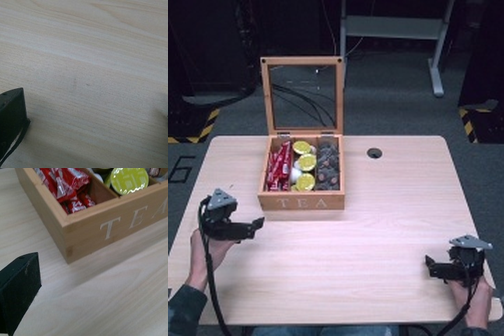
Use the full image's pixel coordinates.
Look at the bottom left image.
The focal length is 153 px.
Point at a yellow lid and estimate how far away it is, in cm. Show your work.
Location: (129, 179)
Endpoints: (111, 181), (148, 181)
Span in pixels = 148 − 111 = 37 px
True span ≈ 5.2 cm
Distance from the camera = focal length × true span / span in pixels = 153 × 5.2 / 37 = 21.5 cm
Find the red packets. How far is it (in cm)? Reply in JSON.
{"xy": [66, 183], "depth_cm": 18.2}
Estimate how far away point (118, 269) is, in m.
0.211
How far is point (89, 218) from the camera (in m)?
0.164
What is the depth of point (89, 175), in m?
0.214
